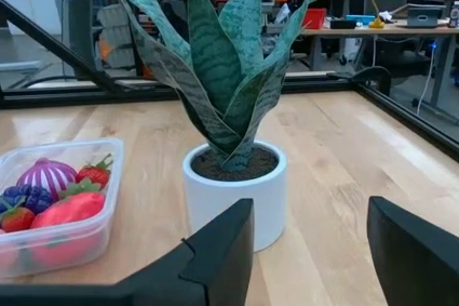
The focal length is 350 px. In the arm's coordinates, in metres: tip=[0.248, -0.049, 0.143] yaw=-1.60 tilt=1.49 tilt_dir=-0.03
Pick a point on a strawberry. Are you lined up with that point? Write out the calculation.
Strawberry: pixel (95, 172)
Going straight down, the gripper lands: below the image
Gap right in the image ~ -0.201 m
Gap up in the image ~ 0.231 m
Image right, in the arm's axes = (cos(yaw), sin(yaw)) = (cos(-1.60), sin(-1.60)) = (-0.029, -1.000)
Image up, in the arm's axes = (-sin(yaw), cos(yaw)) = (1.000, -0.029)
Move = gap right * image right + gap up * image up = -0.201 * (-0.029, -1.000) + 0.231 * (1.000, -0.029) = (0.237, 0.194) m
Target = tip + move = (0.248, -0.049) + (0.237, 0.194) = (0.485, 0.145) m
Distance to move = sqrt(0.237**2 + 0.194**2) = 0.306 m
Lined up (within 0.02 m)? 0.306 >= 0.02, so no
